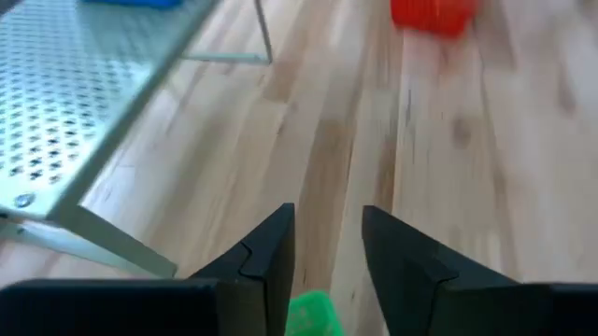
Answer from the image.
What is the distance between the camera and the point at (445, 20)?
37.6 cm
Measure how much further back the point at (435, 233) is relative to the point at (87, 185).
8.4 cm
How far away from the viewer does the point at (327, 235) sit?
27.8 cm
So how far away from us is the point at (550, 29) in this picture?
38.1 cm
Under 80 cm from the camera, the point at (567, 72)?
yes
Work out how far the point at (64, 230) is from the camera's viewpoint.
17.4 cm
